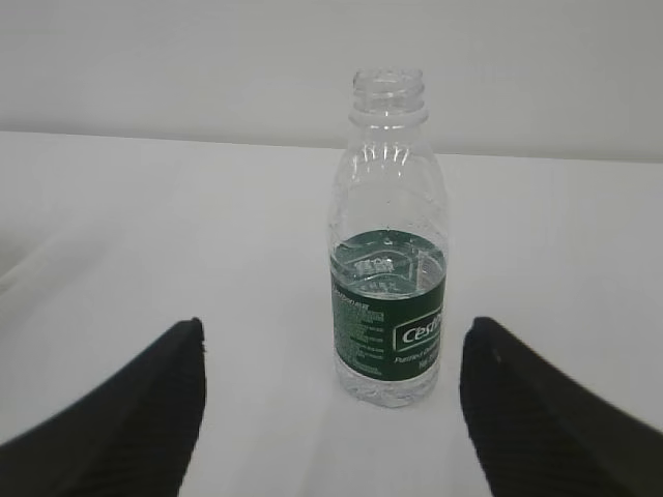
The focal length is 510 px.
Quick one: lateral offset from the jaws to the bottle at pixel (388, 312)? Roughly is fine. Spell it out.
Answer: right: three centimetres
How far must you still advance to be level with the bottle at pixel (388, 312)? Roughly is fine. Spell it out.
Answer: eleven centimetres
